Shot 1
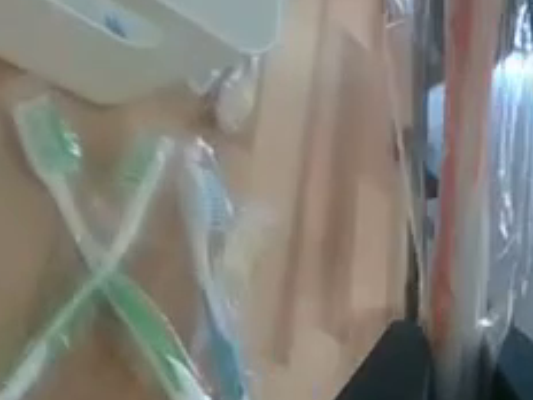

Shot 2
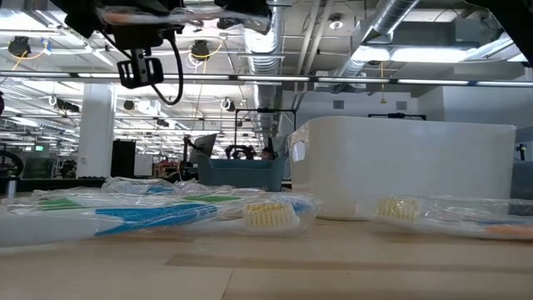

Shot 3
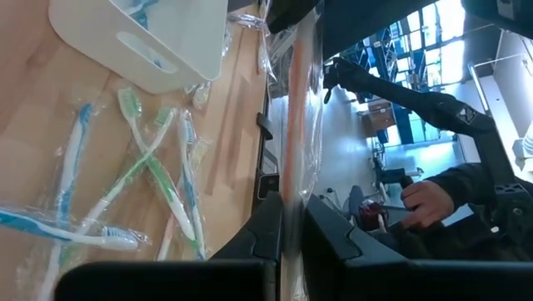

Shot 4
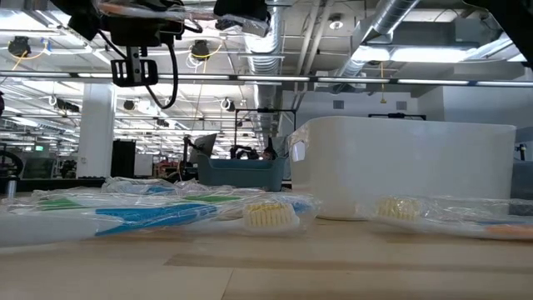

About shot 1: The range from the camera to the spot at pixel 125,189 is 326 millimetres.
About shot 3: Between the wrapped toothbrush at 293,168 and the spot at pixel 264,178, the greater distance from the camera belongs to the spot at pixel 264,178.
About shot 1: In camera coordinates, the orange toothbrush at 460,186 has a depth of 92 millimetres.
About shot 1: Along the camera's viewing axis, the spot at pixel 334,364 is 393 millimetres out.
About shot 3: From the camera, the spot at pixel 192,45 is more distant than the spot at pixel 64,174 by 122 millimetres.
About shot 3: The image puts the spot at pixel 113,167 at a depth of 254 millimetres.
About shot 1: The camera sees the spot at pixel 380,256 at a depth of 455 millimetres.
